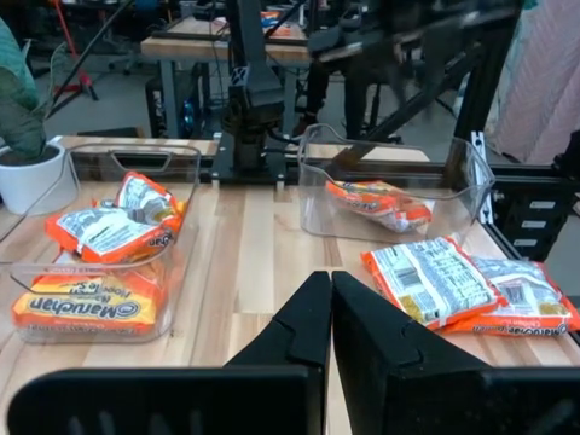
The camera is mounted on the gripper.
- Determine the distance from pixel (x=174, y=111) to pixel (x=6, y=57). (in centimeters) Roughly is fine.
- Around 157 cm.
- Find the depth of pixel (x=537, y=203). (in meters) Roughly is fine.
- 0.71 m.
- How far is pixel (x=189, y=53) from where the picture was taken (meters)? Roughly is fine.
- Somewhere near 1.88 m.
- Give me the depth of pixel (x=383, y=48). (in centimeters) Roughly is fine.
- That's 36 cm.
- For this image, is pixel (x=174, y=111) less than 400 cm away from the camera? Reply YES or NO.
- YES.
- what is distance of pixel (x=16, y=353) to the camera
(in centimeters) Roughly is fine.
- Pixel (x=16, y=353) sits about 37 cm away.
